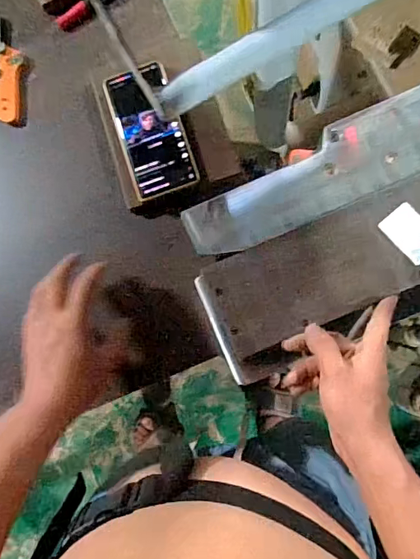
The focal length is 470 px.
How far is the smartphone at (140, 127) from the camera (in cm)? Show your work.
Opposite edges: (120, 73), (162, 197)
Actual size across the line of sight ≈ 15.7 cm
Apparent size = sqrt((162 - 120)^2 + (197 - 73)^2) = 131 px
Distance = focal length * actual size / apparent size = 470 * 15.7 / 131 = 56.3 cm
